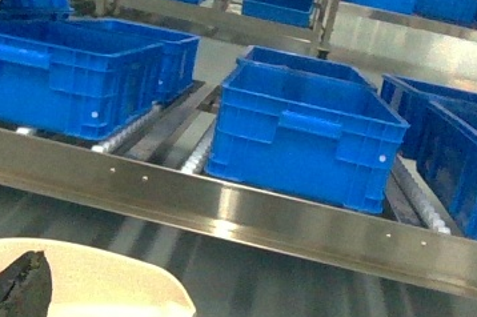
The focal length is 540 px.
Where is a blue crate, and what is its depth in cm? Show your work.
Pixel: (315, 137)
Opposite edges: (219, 114), (394, 155)
Span in pixels = sqrt((394 - 219)^2 + (155 - 114)^2) = 180 px
Actual span: about 30.6 cm
Distance from the camera = focal length * actual span / span in pixels = 540 * 30.6 / 180 = 91.8 cm
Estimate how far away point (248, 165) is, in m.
0.951
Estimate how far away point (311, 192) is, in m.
0.950
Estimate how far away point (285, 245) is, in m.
0.904
